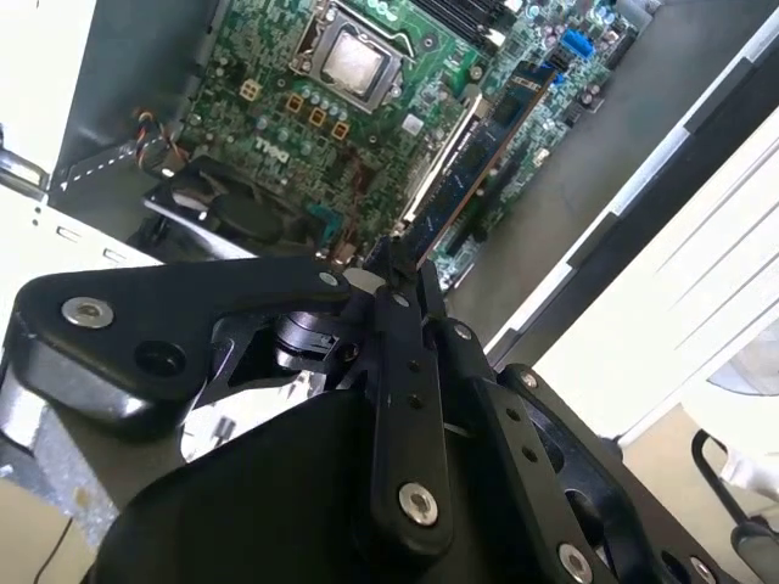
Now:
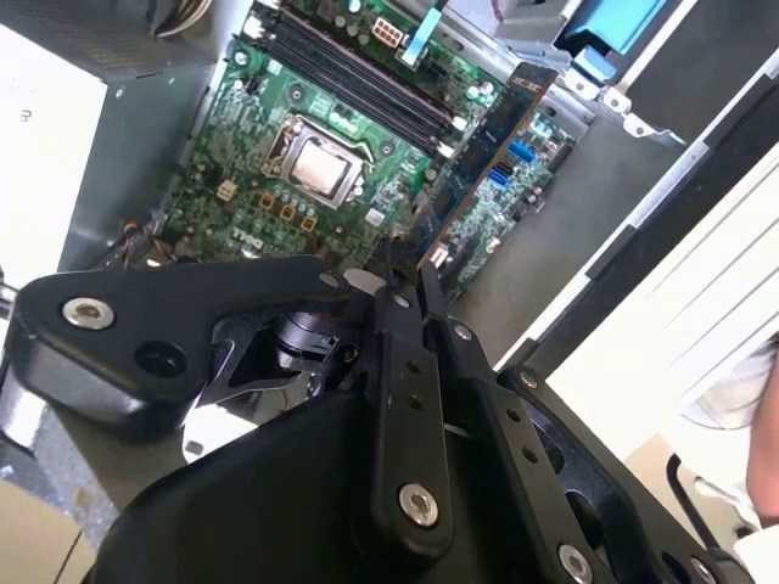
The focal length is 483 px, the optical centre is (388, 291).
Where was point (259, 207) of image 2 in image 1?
[286, 111]
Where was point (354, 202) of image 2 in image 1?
[390, 107]
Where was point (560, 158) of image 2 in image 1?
[620, 52]
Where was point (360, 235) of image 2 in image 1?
[396, 146]
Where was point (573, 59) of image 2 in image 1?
out of view
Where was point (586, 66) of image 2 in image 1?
out of view
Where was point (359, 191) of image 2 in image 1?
[397, 93]
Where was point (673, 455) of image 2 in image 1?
[700, 431]
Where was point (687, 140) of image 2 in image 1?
out of view
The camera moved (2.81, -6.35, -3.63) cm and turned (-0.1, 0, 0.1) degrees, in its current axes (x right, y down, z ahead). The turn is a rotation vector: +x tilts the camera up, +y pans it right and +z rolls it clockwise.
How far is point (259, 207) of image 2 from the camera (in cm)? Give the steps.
In image 1: (286, 111)
Lens distortion: small
Without the rotation = (286, 111) rotated by (0.1, 0, -0.1) degrees = (286, 110)
Disparity in y = 110 − 207 = -97 px
Pixels from centre = 110 − 291 = -181 px
Depth = (focal length × move down − pixels from centre × move ahead) ÷ disparity = (483 × (-6.35) − (-181) × (-3.63)) ÷ (-97) = (-3067.05 − 657.03) ÷ (-97) = -3724.08 ÷ (-97) = 38.4 cm
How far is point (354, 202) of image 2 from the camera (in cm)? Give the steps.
In image 1: (390, 107)
Lens distortion: small
Without the rotation = (390, 107) rotated by (0.1, 0, -0.1) degrees = (390, 106)
Disparity in y = 106 − 202 = -96 px
Pixels from centre = 106 − 291 = -185 px
Depth = (focal length × move down − pixels from centre × move ahead) ÷ disparity = (483 × (-6.35) − (-185) × (-3.63)) ÷ (-96) = (-3067.05 − 671.55) ÷ (-96) = -3738.6 ÷ (-96) = 38.9 cm
